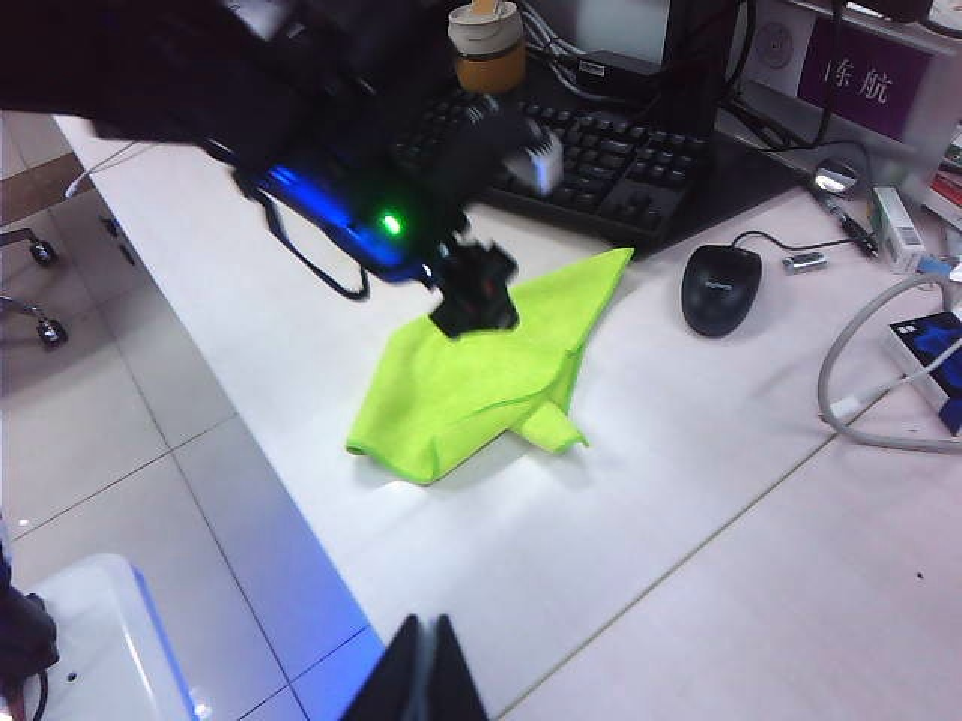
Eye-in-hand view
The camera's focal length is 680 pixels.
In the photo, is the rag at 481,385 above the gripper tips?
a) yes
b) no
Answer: a
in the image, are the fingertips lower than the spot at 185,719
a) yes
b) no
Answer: b
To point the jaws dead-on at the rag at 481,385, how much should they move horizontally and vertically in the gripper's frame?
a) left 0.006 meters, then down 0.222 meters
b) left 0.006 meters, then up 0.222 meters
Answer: a
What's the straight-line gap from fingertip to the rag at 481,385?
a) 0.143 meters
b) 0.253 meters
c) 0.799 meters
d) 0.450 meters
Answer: d
